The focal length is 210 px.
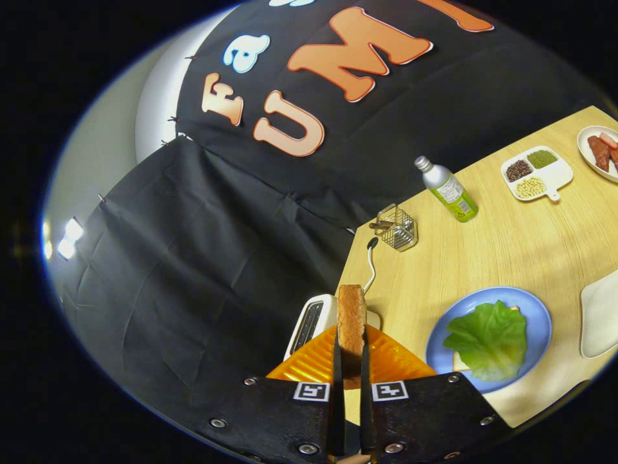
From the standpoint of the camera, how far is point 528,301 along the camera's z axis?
0.492 ft

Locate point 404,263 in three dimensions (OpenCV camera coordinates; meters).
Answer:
(0.242, 0.094, 0.495)

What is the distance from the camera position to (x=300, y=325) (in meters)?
0.431

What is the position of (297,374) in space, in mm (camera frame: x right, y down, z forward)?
(-10, 75, 78)

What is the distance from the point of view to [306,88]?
0.556 meters

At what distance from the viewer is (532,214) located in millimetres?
213

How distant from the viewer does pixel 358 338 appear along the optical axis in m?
0.107

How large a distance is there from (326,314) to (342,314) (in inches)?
10.59

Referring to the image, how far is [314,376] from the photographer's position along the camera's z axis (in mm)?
76

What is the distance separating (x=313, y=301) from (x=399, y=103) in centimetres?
66.1

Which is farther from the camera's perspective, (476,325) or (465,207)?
(465,207)

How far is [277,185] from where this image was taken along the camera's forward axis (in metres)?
1.141

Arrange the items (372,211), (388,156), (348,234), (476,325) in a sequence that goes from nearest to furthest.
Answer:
(476,325) → (388,156) → (372,211) → (348,234)

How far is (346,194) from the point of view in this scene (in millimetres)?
1013

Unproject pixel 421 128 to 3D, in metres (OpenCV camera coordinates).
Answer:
(0.324, -0.376, 0.512)

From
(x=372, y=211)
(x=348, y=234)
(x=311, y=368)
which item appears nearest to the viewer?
(x=311, y=368)

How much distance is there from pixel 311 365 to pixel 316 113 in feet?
2.586

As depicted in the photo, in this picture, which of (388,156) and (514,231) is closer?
(514,231)

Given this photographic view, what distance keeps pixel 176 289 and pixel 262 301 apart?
43.5 cm

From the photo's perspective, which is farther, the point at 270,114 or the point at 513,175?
the point at 270,114

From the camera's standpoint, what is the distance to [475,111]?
35.3 centimetres

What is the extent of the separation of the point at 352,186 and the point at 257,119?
1.838 ft

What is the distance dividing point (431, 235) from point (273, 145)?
0.797 m
